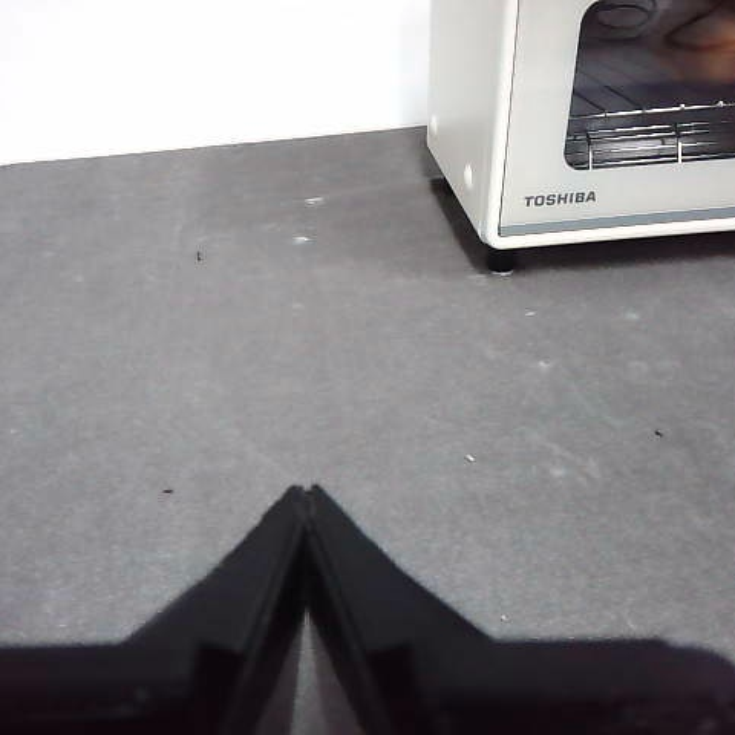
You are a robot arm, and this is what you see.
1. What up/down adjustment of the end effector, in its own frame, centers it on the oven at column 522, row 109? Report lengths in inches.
2.8 up
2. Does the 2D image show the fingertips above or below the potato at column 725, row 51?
below
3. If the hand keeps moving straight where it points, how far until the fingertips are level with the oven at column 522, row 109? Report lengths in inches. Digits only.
11.5
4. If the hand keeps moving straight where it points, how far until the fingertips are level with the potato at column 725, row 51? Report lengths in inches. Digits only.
11.4
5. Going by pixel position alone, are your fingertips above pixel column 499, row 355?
no
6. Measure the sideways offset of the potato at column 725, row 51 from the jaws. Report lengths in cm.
21.6 to the right
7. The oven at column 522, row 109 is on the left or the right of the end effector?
right
